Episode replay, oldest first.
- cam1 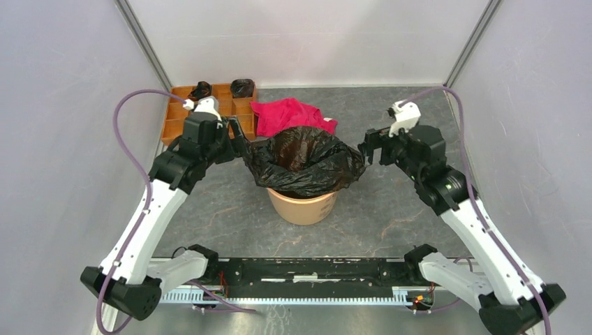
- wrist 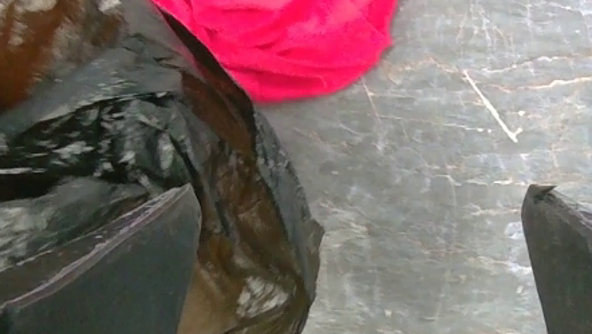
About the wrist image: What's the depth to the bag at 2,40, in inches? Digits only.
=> 9.6
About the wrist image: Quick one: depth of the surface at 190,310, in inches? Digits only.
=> 7.3
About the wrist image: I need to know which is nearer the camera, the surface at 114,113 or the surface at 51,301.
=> surface at 51,301
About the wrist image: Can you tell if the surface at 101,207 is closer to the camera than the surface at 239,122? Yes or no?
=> Yes.
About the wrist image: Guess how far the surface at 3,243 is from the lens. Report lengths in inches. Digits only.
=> 6.6
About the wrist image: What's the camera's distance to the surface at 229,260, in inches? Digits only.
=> 7.8
